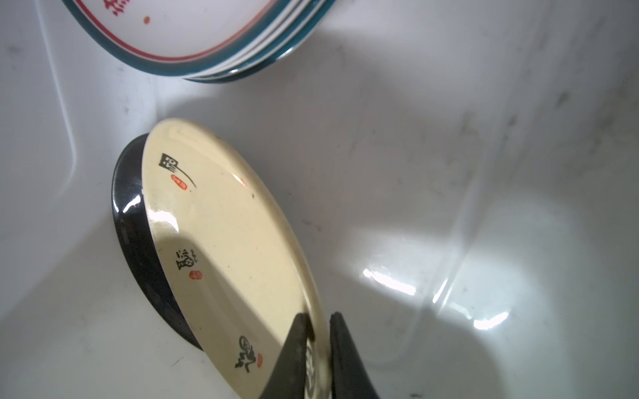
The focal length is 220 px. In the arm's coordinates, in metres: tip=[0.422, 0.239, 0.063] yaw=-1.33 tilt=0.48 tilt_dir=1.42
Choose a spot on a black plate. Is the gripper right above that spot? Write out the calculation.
Black plate: pixel (135, 234)
Where the gripper would land: (347, 269)
Error right in the image ≈ -0.153 m
Error up in the image ≈ 0.003 m
Image right, in the arm's axes = (cos(yaw), sin(yaw)) = (cos(-1.33), sin(-1.33)) = (0.238, -0.971)
Image up, in the arm's axes = (-sin(yaw), cos(yaw)) = (0.971, 0.238)
Move = error right × image right + error up × image up = -0.153 × (0.238, -0.971) + 0.003 × (0.971, 0.238) = (-0.034, 0.149) m
Goal = tip + move = (0.422, 0.239) + (-0.034, 0.149) = (0.388, 0.388) m
Distance to move = √((-0.034)² + 0.149²) = 0.153 m
Lined up (within 0.02 m)? 0.153 ≥ 0.02, so no
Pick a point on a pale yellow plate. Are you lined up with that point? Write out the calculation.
Pale yellow plate: pixel (225, 242)
Where the gripper would land: (347, 269)
Error right in the image ≈ -0.075 m
Error up in the image ≈ 0.008 m
Image right, in the arm's axes = (cos(yaw), sin(yaw)) = (cos(-1.33), sin(-1.33)) = (0.238, -0.971)
Image up, in the arm's axes = (-sin(yaw), cos(yaw)) = (0.971, 0.238)
Move = error right × image right + error up × image up = -0.075 × (0.238, -0.971) + 0.008 × (0.971, 0.238) = (-0.010, 0.075) m
Goal = tip + move = (0.422, 0.239) + (-0.010, 0.075) = (0.412, 0.314) m
Distance to move = √((-0.010)² + 0.075²) = 0.076 m
Lined up (within 0.02 m)? 0.076 ≥ 0.02, so no
